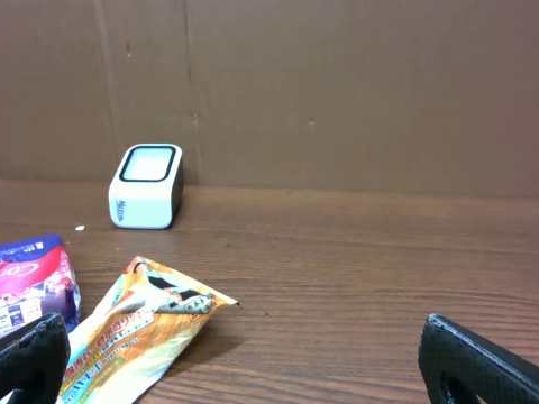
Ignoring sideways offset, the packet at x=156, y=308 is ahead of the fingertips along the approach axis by six inches.
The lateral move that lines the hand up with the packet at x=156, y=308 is three inches left.
